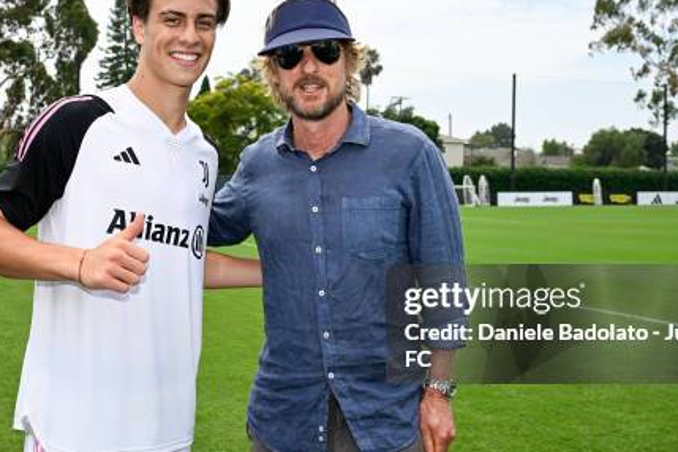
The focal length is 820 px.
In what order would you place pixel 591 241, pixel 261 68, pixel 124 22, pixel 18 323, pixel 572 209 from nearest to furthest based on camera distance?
pixel 261 68
pixel 18 323
pixel 591 241
pixel 572 209
pixel 124 22

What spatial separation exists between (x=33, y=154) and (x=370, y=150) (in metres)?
1.07

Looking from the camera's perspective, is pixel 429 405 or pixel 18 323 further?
pixel 18 323

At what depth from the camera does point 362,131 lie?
2.72 m

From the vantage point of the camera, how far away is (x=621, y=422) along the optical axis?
251 inches

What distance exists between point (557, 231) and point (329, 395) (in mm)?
22834

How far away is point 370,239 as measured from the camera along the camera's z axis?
8.73 feet

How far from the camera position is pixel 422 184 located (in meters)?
2.68

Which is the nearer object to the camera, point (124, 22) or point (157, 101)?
point (157, 101)

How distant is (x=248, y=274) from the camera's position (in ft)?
10.3

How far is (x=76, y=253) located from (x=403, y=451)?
1207mm

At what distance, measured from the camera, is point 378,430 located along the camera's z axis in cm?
259

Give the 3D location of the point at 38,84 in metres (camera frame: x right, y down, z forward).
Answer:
(-20.30, -9.56, 54.17)

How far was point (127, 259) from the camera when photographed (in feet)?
6.91

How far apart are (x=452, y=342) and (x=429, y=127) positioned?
63385mm

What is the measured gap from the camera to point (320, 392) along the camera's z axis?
2.63 meters

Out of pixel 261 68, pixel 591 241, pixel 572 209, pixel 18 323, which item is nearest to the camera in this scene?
pixel 261 68

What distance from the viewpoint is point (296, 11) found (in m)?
2.81

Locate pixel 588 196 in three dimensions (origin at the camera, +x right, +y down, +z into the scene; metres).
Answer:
(16.55, -1.95, 55.09)

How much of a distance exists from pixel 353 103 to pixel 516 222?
27.3 metres

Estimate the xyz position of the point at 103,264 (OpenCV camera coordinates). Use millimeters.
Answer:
(-616, 101, 2108)

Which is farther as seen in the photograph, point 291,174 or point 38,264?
point 291,174

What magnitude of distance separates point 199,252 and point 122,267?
56cm
